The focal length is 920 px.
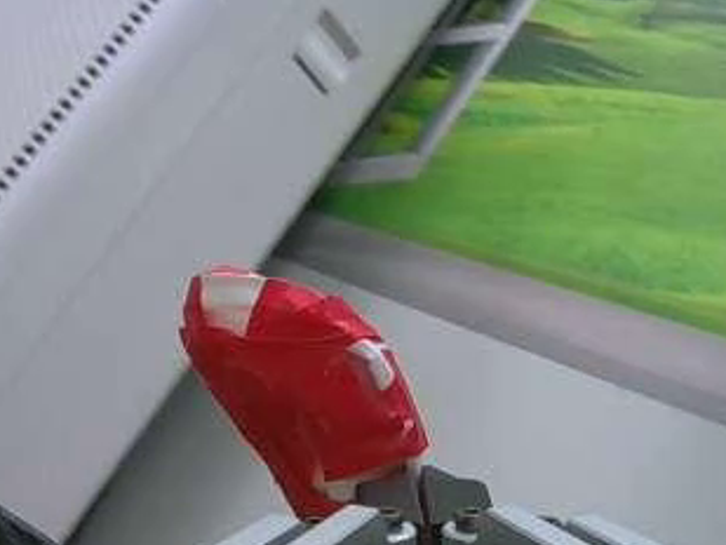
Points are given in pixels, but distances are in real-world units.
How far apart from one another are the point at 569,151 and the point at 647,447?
428mm

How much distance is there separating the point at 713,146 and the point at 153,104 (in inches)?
24.23

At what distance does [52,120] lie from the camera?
2.896 ft

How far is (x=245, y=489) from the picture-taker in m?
1.151

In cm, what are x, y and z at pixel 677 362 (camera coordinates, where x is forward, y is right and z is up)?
(91.2, 31.3, -9.0)

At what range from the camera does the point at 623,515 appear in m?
0.855

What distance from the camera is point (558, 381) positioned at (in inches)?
38.59

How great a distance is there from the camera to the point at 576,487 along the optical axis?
0.900 metres

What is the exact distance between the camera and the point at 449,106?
1351mm

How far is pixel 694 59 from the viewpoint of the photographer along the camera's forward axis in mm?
1132

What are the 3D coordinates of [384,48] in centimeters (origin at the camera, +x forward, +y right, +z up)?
(109.2, 2.5, 26.5)

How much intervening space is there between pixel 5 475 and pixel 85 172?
12.25 inches

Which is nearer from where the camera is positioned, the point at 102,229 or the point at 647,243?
the point at 102,229

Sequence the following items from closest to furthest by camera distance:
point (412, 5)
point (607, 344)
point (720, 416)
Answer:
point (720, 416) → point (607, 344) → point (412, 5)

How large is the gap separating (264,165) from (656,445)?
0.504 metres

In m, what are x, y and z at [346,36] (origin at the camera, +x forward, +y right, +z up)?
(1.050, -0.019, 0.268)

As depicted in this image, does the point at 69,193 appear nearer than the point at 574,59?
Yes

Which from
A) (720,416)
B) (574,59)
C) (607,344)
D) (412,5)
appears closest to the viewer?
(720,416)

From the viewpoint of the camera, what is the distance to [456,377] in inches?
41.85

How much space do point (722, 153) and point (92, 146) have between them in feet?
2.214

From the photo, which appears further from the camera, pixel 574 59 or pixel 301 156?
pixel 574 59

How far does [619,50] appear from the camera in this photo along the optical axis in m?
1.219

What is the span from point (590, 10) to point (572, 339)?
0.538 metres
